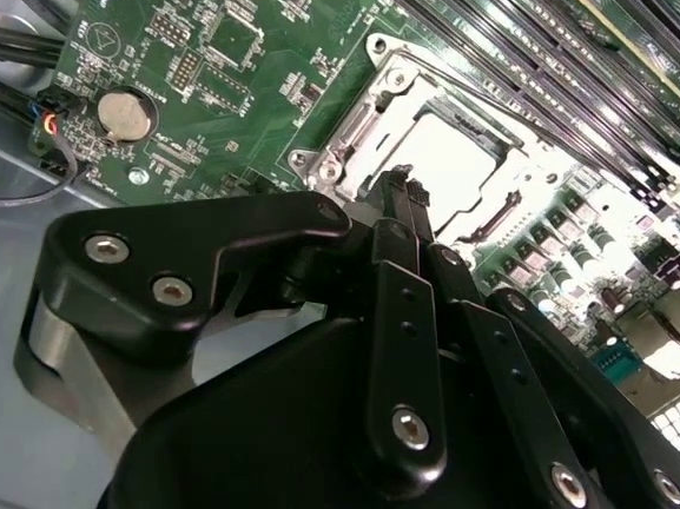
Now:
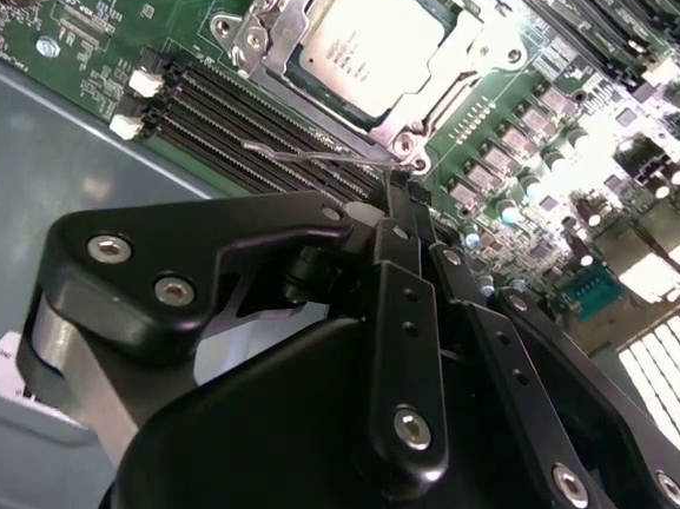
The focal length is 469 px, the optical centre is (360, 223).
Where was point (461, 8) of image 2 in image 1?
[509, 145]
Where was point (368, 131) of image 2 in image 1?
hidden
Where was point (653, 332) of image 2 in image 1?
[675, 407]
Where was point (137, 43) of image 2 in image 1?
[219, 171]
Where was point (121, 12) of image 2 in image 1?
[208, 147]
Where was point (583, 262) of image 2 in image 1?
[609, 342]
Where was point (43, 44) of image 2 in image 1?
[134, 173]
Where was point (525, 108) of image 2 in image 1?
[560, 220]
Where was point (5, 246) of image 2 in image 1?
hidden
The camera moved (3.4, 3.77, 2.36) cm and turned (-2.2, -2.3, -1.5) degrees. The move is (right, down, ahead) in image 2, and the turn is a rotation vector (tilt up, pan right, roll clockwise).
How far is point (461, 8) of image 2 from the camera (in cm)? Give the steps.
Match in image 1: (509, 145)
Lens distortion: small
Corrected for the turn = (509, 145) rotated by (2.2, 2.3, 1.5) degrees = (533, 129)
Shift in y = 129 − 8 = 121 px
Pixels from centre = 129 − 223 = -94 px
Depth = (focal length × move down − pixels from centre × move ahead) / shift = (469 × 3.77 − (-94) × 2.36) / 121 = (1768.13 − (-221.84)) / 121 = 1989.97 / 121 = 16.4 cm
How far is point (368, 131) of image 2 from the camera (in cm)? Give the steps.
Match in image 1: hidden, so can't triangulate
Depth by eye ≈ 18.7 cm
